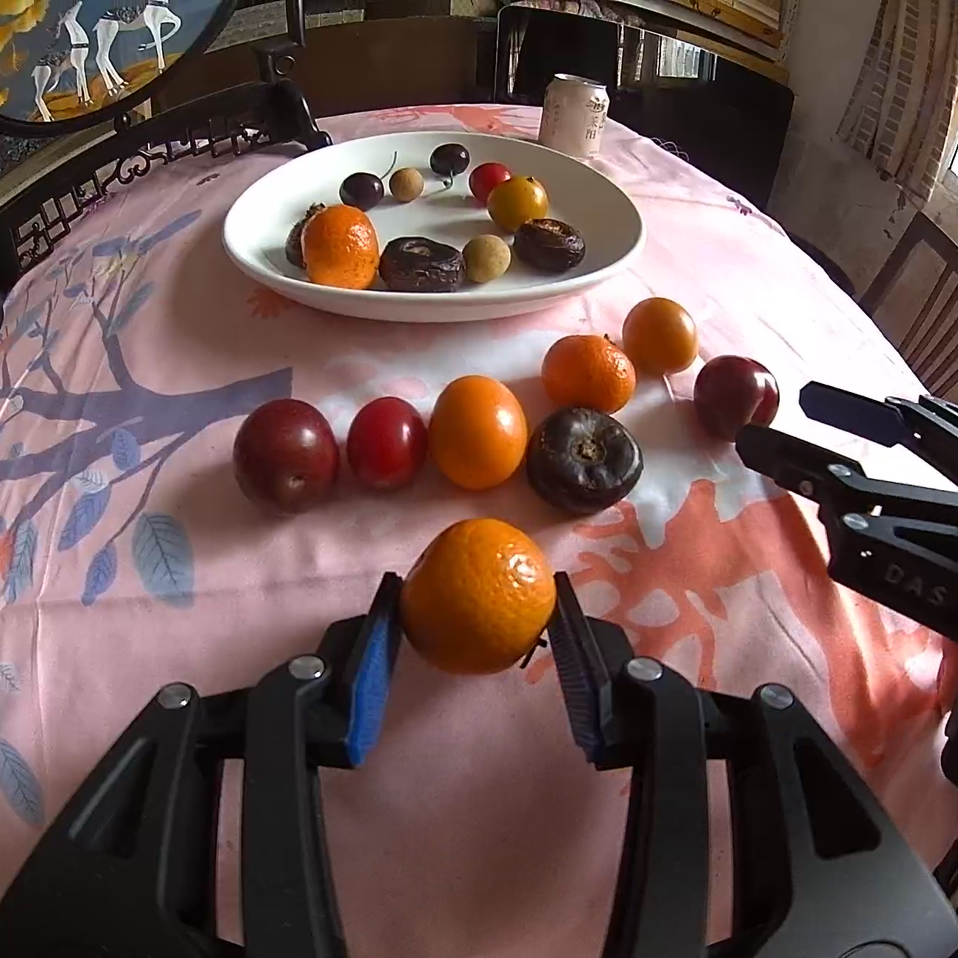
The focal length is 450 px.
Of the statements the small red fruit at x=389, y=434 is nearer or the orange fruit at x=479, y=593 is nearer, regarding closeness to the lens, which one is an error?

the small red fruit is nearer

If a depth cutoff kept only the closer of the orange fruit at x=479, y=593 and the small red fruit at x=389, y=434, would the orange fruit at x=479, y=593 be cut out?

no

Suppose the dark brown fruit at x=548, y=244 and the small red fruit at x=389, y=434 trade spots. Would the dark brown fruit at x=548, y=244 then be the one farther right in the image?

no

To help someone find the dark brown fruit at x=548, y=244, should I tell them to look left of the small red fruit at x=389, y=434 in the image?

no

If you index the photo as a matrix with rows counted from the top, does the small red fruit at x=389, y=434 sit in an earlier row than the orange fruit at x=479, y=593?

yes

